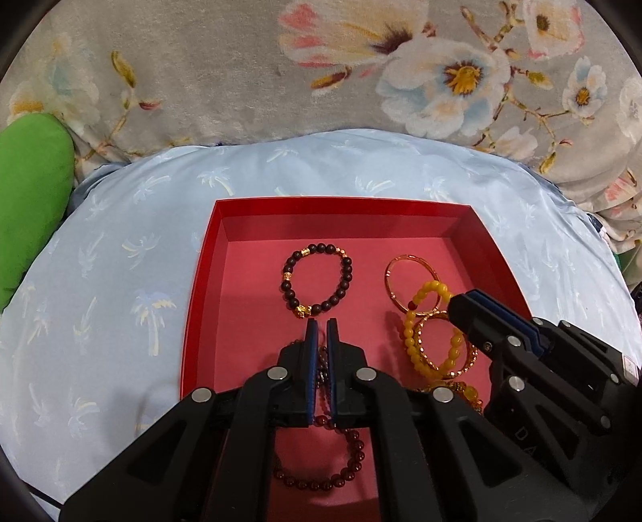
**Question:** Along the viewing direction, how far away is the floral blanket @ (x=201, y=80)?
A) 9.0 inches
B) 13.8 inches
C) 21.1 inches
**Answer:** A

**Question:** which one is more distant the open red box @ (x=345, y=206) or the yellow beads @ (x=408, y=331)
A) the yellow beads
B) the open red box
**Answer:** B

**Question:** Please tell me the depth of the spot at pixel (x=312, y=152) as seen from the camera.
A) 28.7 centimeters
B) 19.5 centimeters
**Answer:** A

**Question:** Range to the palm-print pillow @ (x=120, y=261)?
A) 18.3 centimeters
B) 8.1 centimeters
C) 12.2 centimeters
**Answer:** A

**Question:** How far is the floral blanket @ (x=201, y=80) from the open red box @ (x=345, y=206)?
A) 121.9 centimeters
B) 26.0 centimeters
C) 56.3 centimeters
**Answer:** B

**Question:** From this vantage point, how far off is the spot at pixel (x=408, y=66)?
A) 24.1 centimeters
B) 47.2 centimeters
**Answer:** A

